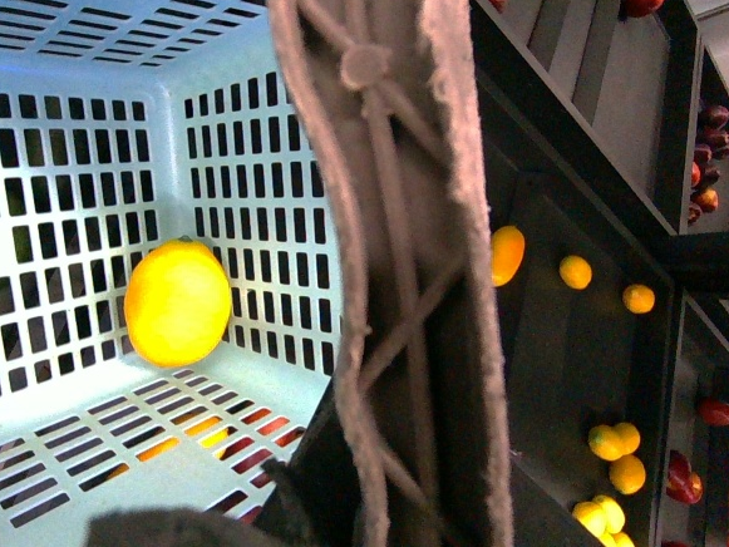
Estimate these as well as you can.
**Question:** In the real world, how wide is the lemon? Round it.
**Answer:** 0.06 meters.

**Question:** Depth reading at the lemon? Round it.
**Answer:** 0.30 meters.

